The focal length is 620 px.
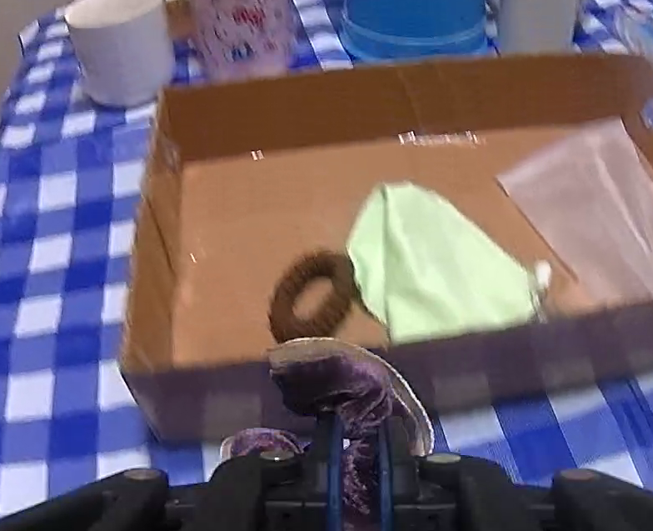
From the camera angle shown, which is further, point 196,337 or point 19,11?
point 19,11

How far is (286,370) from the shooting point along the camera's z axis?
0.166m

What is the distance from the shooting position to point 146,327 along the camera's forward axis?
27.1cm

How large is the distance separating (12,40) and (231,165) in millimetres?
1025

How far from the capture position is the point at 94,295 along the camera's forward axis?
34.8cm

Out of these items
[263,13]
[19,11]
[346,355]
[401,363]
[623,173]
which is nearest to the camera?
[346,355]

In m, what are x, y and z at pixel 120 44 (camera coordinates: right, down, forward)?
(-0.160, -0.170, 0.440)

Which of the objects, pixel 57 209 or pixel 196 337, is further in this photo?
pixel 57 209

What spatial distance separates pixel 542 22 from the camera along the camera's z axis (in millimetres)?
472

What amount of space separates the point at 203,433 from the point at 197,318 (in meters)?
0.077

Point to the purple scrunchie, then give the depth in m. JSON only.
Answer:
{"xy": [335, 387], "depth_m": 0.164}

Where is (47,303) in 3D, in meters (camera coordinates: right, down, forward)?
(-0.168, 0.022, 0.346)

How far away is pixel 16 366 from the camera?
0.315 meters

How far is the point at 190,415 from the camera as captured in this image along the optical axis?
25.8 cm

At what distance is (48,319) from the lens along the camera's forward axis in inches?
13.28

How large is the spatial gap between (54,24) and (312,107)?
1.395 feet

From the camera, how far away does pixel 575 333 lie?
0.817 ft

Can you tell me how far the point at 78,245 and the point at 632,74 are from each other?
0.398 metres
